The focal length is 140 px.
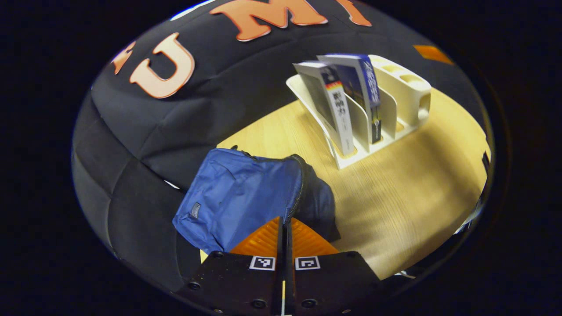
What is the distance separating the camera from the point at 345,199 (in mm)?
259

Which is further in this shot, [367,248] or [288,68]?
[288,68]

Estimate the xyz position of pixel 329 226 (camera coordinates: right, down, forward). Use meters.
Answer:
(0.083, 0.132, 0.203)

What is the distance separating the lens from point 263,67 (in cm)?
42.8

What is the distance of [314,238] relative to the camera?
0.308 feet

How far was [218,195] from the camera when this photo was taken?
0.30 metres

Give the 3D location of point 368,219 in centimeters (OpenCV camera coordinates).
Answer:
(16.7, 13.1, 20.7)

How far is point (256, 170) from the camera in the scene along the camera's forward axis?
318mm

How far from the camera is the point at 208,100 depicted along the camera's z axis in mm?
495

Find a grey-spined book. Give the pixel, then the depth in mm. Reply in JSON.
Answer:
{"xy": [338, 112], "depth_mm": 208}

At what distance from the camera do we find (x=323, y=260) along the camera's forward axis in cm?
5.8

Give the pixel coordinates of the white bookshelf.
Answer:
(404, 92)

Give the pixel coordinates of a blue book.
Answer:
(367,83)

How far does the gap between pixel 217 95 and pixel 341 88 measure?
506 millimetres

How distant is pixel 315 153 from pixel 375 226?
0.26 m

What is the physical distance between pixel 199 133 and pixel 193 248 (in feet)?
2.38

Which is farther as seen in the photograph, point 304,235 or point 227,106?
point 227,106

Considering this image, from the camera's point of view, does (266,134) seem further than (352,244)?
Yes

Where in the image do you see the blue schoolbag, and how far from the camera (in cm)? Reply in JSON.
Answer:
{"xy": [237, 197], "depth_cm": 28.1}

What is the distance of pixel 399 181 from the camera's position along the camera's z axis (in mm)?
216

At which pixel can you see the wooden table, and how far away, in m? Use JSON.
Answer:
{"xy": [395, 197], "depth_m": 0.203}

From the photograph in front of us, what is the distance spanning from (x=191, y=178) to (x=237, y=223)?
2.323ft
